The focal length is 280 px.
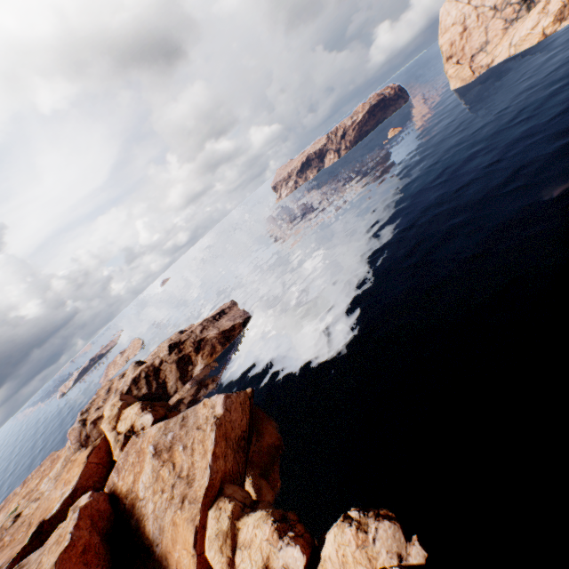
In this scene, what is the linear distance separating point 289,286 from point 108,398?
59.5 meters

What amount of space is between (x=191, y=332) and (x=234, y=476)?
153 ft

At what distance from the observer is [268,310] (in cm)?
7362

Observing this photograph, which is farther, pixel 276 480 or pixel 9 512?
pixel 9 512

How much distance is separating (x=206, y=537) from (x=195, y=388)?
134 feet

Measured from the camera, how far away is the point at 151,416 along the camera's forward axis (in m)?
58.8

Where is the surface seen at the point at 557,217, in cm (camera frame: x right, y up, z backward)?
(3480, 855, -3622)

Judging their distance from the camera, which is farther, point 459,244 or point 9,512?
point 9,512

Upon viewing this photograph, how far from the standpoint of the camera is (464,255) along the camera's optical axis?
1652 inches

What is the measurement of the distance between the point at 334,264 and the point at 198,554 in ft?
180

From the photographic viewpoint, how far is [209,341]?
74.1 meters

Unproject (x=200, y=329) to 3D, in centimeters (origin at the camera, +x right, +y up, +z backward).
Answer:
(-2287, -1222, -7744)

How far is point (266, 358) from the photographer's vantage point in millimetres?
56812

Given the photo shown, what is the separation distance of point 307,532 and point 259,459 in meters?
13.0

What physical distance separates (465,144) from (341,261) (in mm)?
42912

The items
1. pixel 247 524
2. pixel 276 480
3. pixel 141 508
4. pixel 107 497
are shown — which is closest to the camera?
pixel 247 524

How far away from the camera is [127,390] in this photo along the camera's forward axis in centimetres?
7219

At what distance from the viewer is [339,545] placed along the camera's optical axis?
23.6 m

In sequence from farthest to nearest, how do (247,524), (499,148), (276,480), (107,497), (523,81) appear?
1. (523,81)
2. (499,148)
3. (107,497)
4. (276,480)
5. (247,524)

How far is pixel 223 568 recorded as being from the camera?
25953 millimetres

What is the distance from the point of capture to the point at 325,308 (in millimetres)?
56250

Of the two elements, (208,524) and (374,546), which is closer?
(374,546)

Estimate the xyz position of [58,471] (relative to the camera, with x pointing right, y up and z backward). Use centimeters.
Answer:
(-5463, -4518, -6869)
